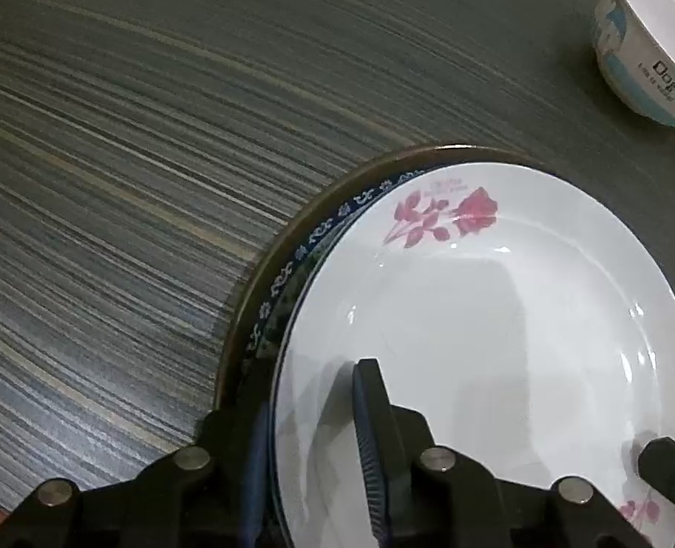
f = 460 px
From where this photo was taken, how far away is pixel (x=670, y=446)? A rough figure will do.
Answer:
130 millimetres
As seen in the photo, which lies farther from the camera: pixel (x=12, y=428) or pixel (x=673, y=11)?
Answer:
Pixel (x=673, y=11)
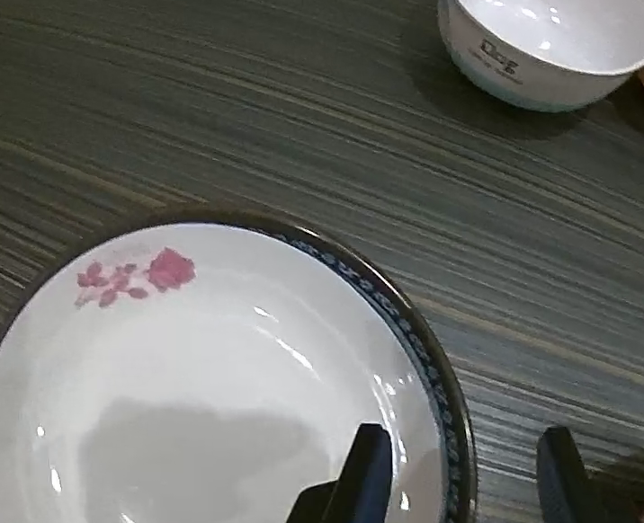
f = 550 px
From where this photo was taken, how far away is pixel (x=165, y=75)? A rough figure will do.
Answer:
261 millimetres
